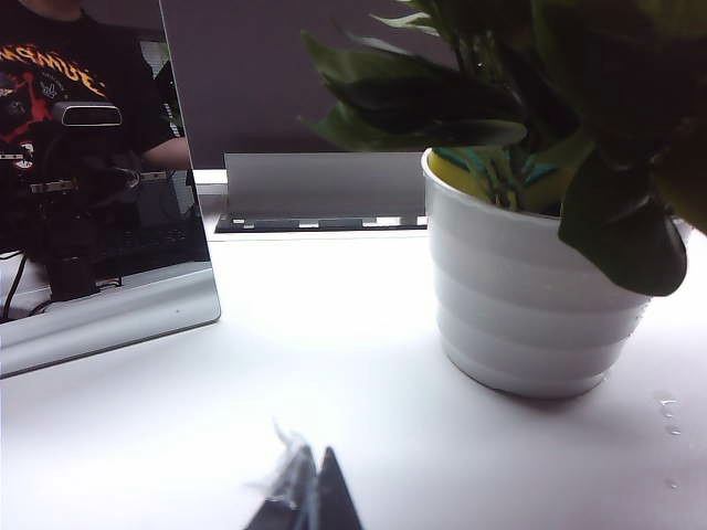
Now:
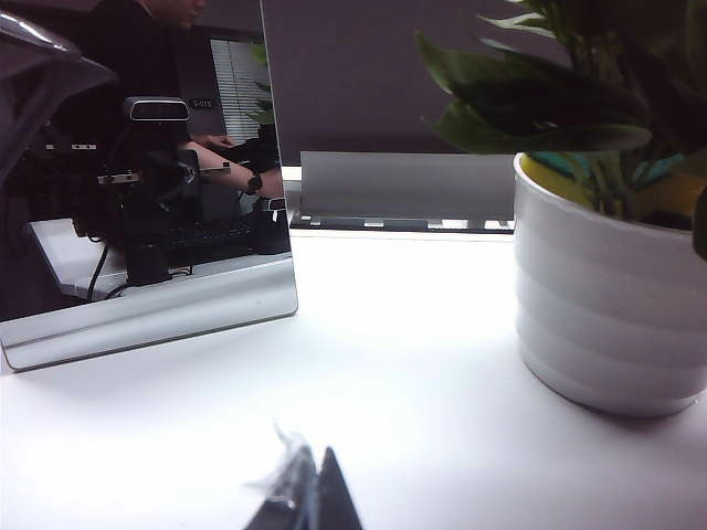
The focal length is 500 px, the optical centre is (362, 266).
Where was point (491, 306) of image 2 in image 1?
[417, 301]
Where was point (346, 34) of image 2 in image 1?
[267, 36]
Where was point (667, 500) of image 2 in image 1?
[578, 476]
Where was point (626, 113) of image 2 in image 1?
[504, 109]
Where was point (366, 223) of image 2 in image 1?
[300, 224]
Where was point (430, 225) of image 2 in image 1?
[365, 224]
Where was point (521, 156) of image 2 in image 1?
[429, 153]
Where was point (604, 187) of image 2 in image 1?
[497, 180]
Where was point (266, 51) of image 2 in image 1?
[169, 51]
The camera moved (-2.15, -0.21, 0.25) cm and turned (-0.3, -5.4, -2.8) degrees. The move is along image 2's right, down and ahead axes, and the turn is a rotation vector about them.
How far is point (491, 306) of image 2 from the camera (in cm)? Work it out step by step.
In image 1: (417, 301)
Lens distortion: small
Corrected for the turn = (417, 301) rotated by (0.3, 5.4, 2.8) degrees = (464, 303)
Parallax in x = 464 - 491 = -27 px
Pixels from centre = 464 - 362 = 102 px
Depth = (focal length * move right - pixels from centre * move ahead) / parallax = (500 * (-2.15) - 102 * 0.25) / (-27) = (-1075 - 25.5) / (-27) = -1100.5 / (-27) = 40.8 cm
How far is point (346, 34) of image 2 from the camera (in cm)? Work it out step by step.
In image 1: (267, 36)
Lens distortion: small
Corrected for the turn = (267, 36) rotated by (0.3, 5.4, 2.8) degrees = (326, 32)
Parallax in x = 326 - 346 = -20 px
Pixels from centre = 326 - 362 = -36 px
Depth = (focal length * move right - pixels from centre * move ahead) / parallax = (500 * (-2.15) - (-36) * 0.25) / (-20) = (-1075 - (-9)) / (-20) = -1066 / (-20) = 53.3 cm
